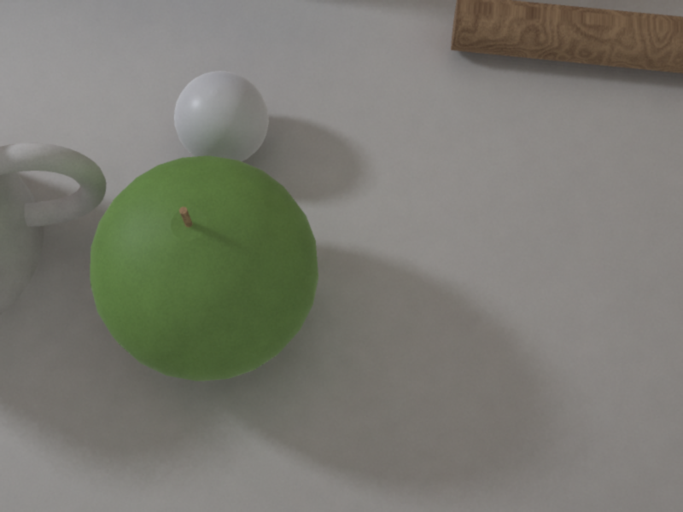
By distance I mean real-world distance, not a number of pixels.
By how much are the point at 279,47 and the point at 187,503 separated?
0.210 meters

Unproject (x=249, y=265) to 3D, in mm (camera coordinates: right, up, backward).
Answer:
(-30, -3, -279)

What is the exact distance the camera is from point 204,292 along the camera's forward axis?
27.5 cm

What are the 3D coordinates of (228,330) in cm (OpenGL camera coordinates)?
(-3.7, -2.5, -28.1)

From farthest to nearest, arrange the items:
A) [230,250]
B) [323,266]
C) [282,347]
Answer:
[323,266] > [282,347] > [230,250]

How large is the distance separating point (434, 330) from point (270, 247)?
93 millimetres

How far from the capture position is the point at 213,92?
343 mm

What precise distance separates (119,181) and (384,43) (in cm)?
13.9

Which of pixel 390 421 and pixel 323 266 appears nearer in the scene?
pixel 390 421

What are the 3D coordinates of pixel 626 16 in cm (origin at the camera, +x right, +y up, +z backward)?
(12.6, 10.6, -37.4)

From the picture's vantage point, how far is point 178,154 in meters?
0.378

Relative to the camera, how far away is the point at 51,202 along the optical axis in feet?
1.124

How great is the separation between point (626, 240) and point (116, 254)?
211mm

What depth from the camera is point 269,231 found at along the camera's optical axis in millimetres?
286

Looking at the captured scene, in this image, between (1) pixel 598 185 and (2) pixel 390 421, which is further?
(1) pixel 598 185

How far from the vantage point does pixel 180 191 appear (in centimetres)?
28.6

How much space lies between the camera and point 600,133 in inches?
14.98

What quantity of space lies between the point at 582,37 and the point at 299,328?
0.185 metres

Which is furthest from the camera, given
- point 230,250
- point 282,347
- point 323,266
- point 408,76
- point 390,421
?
point 408,76

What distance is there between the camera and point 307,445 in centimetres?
32.7

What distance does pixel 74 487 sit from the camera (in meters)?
0.321

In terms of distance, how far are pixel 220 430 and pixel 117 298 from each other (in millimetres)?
76
